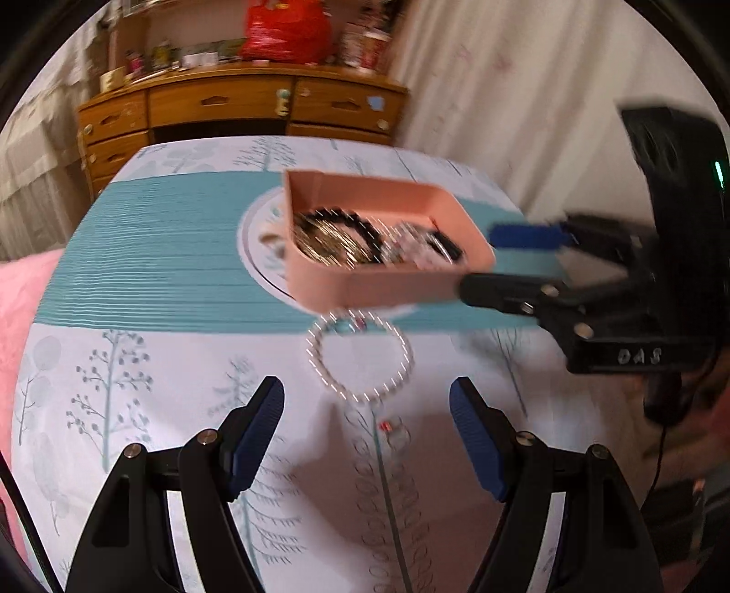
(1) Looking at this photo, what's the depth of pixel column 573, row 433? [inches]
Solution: 7.5 in
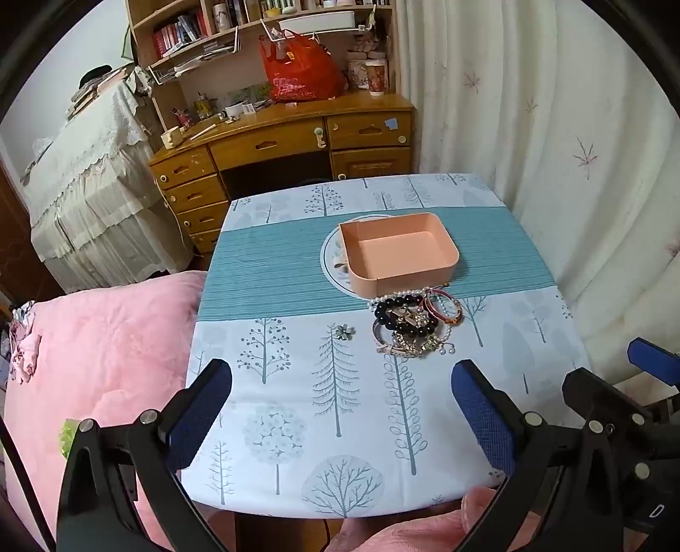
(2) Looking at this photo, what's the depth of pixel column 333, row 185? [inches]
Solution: 23.6 in
